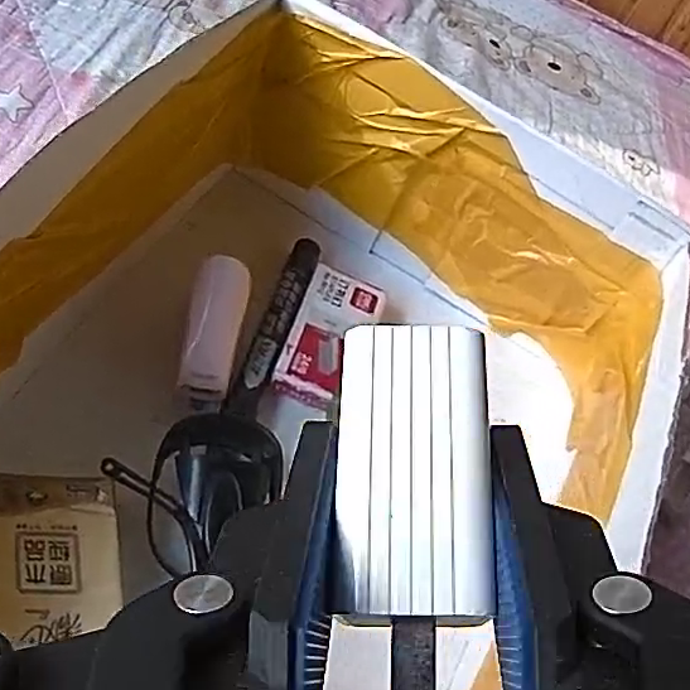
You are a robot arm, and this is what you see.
Would the camera flash's light be weaker by the time it reached the brown packet at (46, 551) than at the white ribbed power bank? yes
Seen from the camera, does reaching the brown packet at (46, 551) from its right put the hand between the white ribbed power bank and the brown packet at (46, 551)? yes
Sweeping the white ribbed power bank away from the brown packet at (46, 551) means moving it which way in the image, left or right? right
Cutting a taut straight cable from the camera to each object, which object, the pink tube or the white ribbed power bank, gets the shorter cable? the white ribbed power bank
